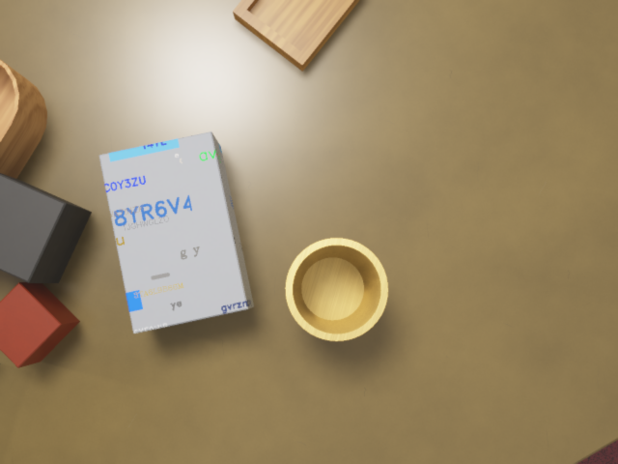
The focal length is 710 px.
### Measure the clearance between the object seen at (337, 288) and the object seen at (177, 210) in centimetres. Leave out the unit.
2.7

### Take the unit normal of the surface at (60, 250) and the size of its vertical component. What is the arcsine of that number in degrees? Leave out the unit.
0

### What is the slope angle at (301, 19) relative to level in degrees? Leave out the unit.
0

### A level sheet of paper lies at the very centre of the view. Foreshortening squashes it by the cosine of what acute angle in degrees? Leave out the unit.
4

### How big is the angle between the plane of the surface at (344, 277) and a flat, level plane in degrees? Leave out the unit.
0

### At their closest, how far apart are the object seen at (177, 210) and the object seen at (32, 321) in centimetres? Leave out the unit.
4.8

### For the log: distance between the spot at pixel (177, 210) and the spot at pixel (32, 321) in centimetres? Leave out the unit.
12.1

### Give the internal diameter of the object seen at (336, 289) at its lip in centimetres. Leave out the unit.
5.4

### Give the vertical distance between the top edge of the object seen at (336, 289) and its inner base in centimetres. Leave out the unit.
6.9

